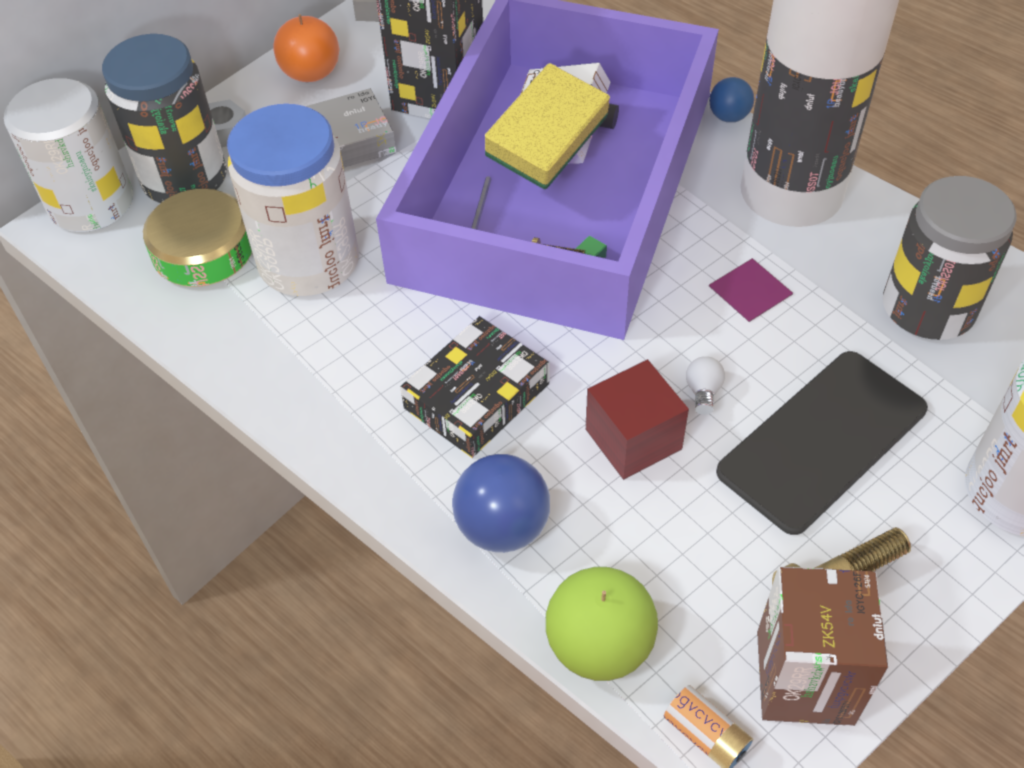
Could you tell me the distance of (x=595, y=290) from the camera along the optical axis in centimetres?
89.6

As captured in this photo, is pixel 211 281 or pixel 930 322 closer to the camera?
pixel 930 322

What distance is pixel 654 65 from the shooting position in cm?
107.7

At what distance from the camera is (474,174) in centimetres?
104.1

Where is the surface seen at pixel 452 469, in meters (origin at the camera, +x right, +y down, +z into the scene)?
(-0.043, 0.062, 0.864)

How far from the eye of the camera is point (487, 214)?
101.2 centimetres

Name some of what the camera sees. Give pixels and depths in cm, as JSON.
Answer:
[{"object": "can", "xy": [69, 154], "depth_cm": 94.7}, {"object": "battery", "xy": [708, 727], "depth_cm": 72.0}]

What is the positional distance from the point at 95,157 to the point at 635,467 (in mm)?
503

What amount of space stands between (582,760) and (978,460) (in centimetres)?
80.6

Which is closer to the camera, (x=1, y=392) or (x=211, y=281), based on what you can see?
(x=211, y=281)

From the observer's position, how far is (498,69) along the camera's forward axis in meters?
1.093

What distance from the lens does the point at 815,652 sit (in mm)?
676

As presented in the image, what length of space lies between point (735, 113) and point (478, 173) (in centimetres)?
23.4

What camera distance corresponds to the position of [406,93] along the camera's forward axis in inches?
42.30

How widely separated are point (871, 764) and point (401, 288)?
35.44 inches

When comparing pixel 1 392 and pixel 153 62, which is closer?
pixel 153 62

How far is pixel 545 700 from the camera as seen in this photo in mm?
1514

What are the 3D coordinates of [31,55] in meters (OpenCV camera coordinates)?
(-0.393, -0.269, 0.976)
